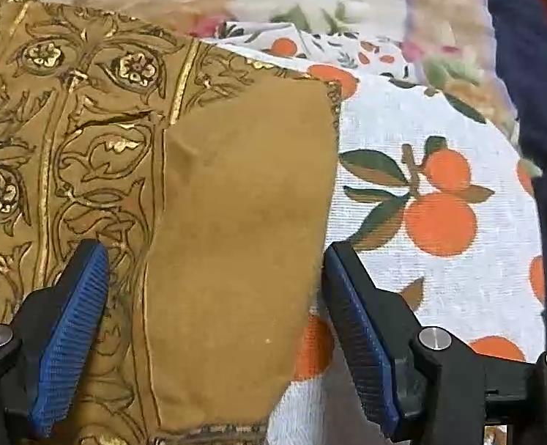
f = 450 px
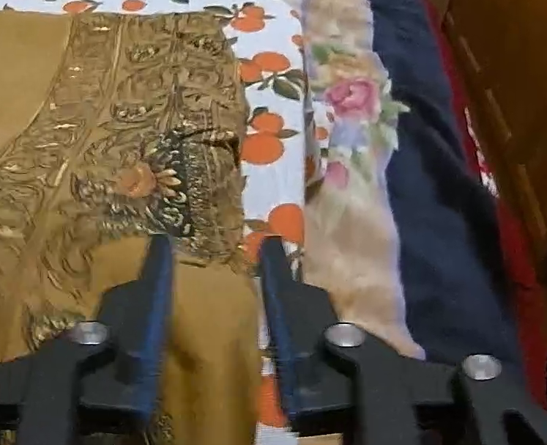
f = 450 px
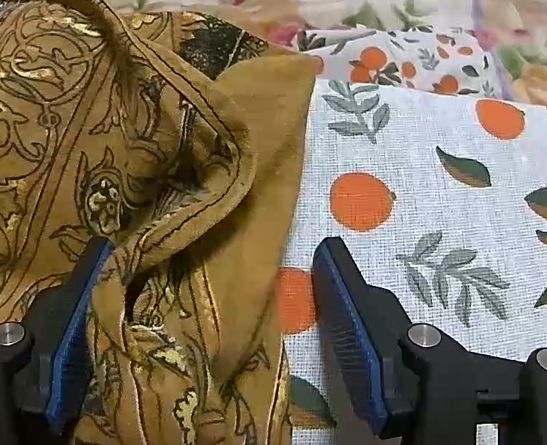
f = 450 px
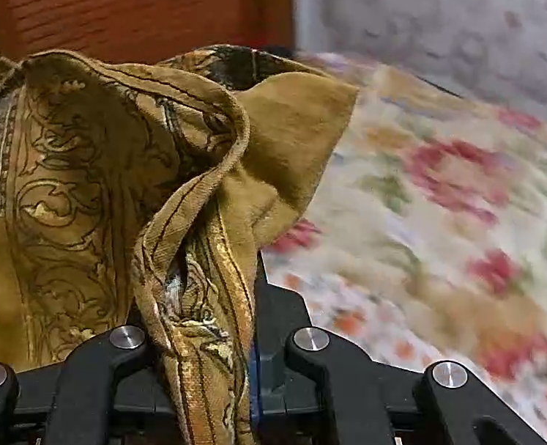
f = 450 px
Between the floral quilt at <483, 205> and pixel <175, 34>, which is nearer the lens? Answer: floral quilt at <483, 205>
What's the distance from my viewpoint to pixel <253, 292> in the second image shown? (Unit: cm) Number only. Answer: 18.0
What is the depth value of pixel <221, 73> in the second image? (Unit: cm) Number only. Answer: 26.4
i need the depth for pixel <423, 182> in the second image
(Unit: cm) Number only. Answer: 64.7
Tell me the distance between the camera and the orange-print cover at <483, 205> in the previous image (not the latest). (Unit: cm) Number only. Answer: 13.6
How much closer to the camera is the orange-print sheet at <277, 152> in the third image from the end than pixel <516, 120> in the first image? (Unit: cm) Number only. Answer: 31.2
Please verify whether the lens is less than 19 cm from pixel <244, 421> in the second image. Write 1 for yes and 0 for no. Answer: 1
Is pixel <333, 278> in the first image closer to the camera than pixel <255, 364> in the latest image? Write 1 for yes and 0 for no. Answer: 0
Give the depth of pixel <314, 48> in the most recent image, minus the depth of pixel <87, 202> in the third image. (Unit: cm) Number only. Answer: 206.9
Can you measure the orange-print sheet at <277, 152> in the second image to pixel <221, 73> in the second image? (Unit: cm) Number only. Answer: 6.3
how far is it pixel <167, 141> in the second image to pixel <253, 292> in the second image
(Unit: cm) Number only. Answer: 9.4
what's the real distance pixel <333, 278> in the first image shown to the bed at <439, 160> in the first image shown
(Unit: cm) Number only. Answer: 7.2
